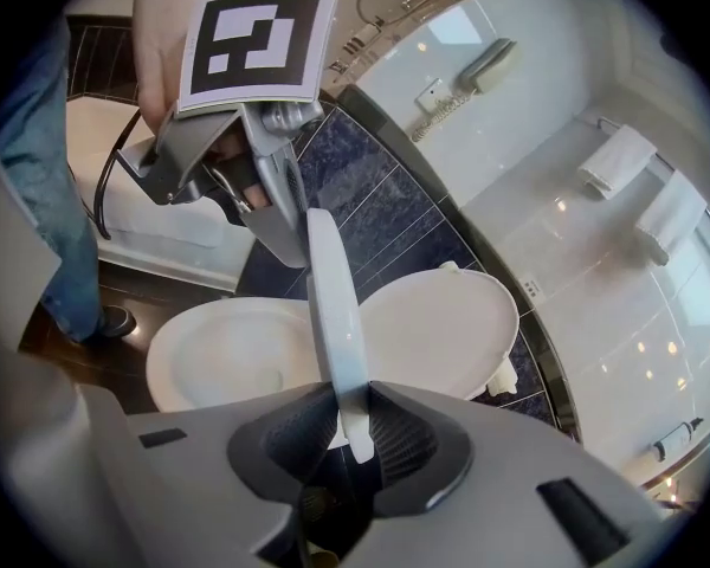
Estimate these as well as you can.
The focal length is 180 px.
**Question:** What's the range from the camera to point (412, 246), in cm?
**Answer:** 78 cm

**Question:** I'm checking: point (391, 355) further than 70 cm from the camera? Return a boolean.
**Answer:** false

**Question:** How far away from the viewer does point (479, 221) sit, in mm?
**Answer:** 569 mm

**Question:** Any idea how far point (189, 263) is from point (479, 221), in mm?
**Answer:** 1142 mm

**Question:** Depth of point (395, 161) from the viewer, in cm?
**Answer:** 45 cm

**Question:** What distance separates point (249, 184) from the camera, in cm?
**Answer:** 9 cm

